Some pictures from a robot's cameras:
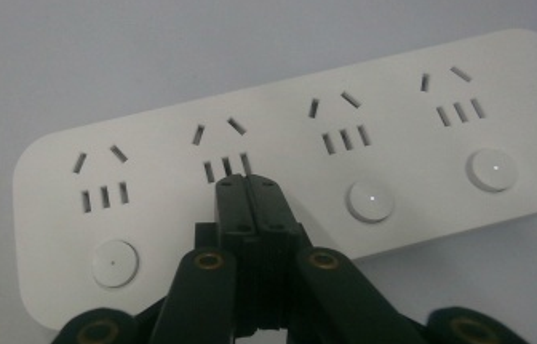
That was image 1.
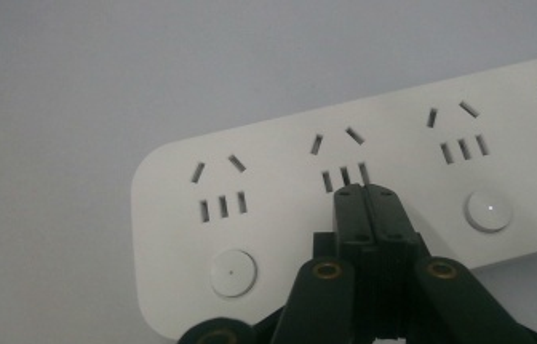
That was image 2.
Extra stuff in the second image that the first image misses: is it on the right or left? left
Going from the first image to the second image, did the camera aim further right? no
